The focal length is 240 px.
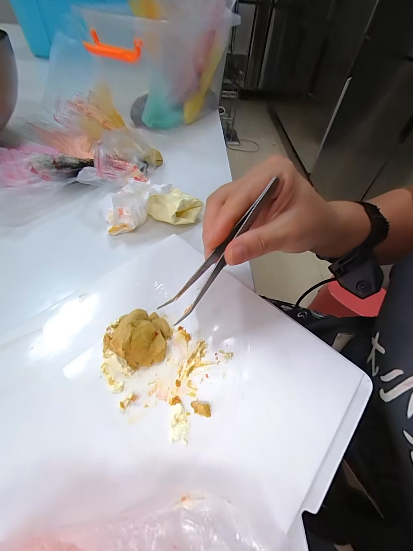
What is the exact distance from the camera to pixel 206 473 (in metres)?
0.139

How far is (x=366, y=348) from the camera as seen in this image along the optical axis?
32.0cm

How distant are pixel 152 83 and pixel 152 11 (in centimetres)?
19.6

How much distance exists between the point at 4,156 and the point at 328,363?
16.74 inches

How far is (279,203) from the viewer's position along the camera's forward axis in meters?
0.175

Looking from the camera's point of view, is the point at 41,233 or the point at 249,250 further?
the point at 41,233

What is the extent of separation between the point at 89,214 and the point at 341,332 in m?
0.391

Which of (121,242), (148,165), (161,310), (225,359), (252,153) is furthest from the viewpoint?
(252,153)

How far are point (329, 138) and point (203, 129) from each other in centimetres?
164.4

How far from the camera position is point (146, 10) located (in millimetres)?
503

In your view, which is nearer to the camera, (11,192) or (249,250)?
(249,250)

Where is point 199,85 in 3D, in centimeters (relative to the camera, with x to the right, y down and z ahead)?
(-1.5, -38.8, 49.8)

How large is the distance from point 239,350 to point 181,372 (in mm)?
47

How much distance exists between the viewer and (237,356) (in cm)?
18.5

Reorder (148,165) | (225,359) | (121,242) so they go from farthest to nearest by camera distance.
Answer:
(148,165) > (121,242) > (225,359)

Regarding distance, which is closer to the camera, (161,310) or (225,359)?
(225,359)

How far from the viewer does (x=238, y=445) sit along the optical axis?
149mm

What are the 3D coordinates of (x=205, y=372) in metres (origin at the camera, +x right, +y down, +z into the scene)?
(-0.001, 0.070, 0.176)

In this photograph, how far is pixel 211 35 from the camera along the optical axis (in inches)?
16.88

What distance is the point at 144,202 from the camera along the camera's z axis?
0.264 metres

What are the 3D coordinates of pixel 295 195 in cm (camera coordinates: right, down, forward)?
(6.3, -5.7, 17.3)

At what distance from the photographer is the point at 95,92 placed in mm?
411

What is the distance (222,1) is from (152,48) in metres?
0.163
